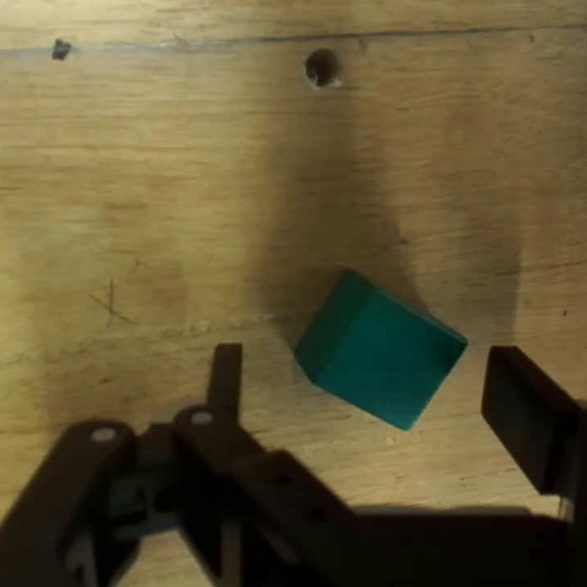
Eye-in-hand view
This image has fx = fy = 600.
**Measure the width of the teal-blue block at pixel [377, 353] from the image.**
It measures about 3.9 cm.

**Compute the depth of the teal-blue block at pixel [377, 353] in camera coordinates.**
Its depth is about 16.0 cm.

